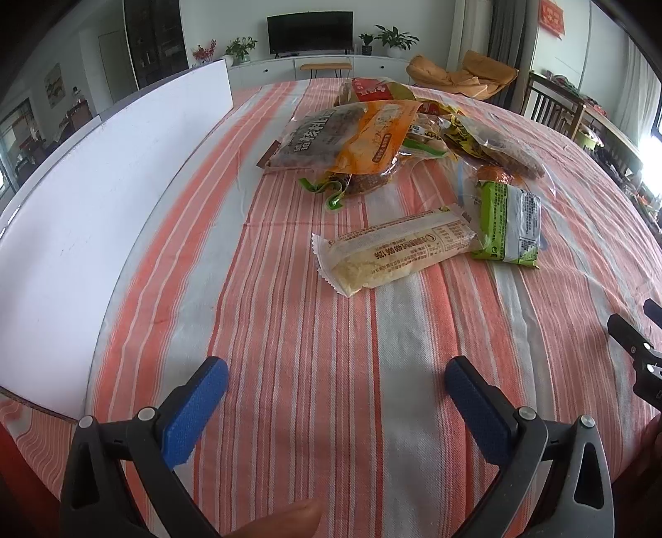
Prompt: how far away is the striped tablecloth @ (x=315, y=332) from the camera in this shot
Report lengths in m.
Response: 0.120 m

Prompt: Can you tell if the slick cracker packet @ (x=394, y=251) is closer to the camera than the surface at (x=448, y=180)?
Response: yes

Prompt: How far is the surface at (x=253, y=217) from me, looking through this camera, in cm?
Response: 17.4 cm

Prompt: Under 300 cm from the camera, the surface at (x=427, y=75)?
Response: yes

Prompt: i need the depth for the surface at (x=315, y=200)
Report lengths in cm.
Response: 18.3 cm

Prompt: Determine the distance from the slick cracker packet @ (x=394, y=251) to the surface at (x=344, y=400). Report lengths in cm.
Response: 7.8 cm

